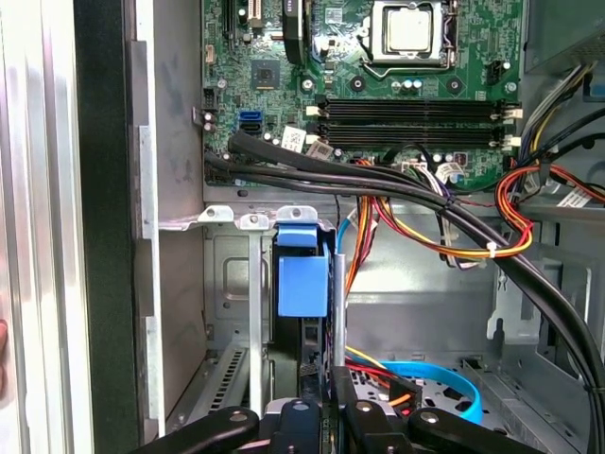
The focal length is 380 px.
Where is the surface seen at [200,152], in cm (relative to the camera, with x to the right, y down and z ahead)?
(-8.0, -6.2, 29.4)

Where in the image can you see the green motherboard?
(378,77)

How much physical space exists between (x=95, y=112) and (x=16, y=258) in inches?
10.30

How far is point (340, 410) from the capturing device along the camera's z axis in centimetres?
11.3

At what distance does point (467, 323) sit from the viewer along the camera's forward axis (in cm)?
32.3

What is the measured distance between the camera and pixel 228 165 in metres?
0.250

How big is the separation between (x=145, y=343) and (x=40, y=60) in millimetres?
290

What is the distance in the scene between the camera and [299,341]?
167 millimetres

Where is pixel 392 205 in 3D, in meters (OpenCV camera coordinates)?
(0.075, -0.022, 0.311)

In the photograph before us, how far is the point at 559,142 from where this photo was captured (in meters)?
0.301

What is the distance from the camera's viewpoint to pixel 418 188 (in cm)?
23.5

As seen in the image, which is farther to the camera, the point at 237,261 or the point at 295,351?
the point at 237,261

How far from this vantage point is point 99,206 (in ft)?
0.466

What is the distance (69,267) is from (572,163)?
1.424 feet

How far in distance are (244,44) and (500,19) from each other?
19.8 cm

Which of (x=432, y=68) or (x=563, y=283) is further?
(x=563, y=283)

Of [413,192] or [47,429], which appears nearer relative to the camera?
[413,192]

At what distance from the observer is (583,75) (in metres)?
0.274
